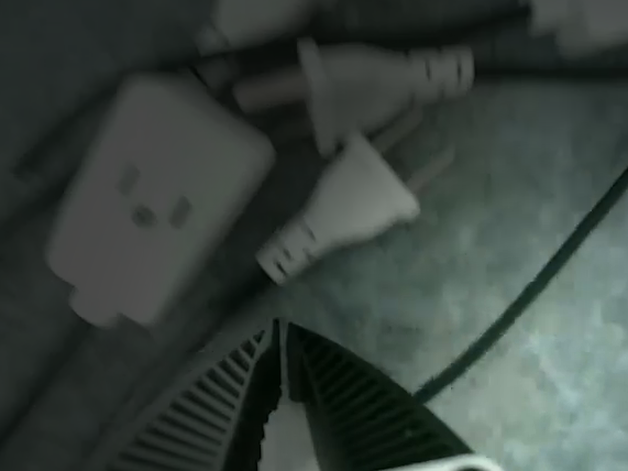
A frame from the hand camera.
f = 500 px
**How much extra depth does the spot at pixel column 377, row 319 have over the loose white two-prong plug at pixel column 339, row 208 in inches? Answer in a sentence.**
From the camera, the spot at pixel column 377, row 319 is more distant than the loose white two-prong plug at pixel column 339, row 208 by 0.9 in.

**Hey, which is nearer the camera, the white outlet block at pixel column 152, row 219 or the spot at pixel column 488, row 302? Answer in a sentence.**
Weighing the white outlet block at pixel column 152, row 219 against the spot at pixel column 488, row 302 for camera distance, the nearer is the white outlet block at pixel column 152, row 219.

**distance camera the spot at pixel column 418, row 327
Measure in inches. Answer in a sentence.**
The spot at pixel column 418, row 327 is at a depth of 5.3 in.

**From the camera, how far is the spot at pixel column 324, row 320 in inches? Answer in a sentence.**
The range from the camera to the spot at pixel column 324, row 320 is 5.3 in.

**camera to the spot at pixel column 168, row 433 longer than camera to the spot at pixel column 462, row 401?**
Nope.

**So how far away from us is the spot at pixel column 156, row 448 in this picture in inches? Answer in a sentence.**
In this image, the depth of the spot at pixel column 156, row 448 is roughly 3.3 in.

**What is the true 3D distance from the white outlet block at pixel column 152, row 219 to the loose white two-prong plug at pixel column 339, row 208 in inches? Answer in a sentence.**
The real-world distance between the white outlet block at pixel column 152, row 219 and the loose white two-prong plug at pixel column 339, row 208 is approximately 1.6 in.

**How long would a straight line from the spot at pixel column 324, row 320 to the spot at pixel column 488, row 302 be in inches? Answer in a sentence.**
The real-world distance between the spot at pixel column 324, row 320 and the spot at pixel column 488, row 302 is approximately 1.8 in.

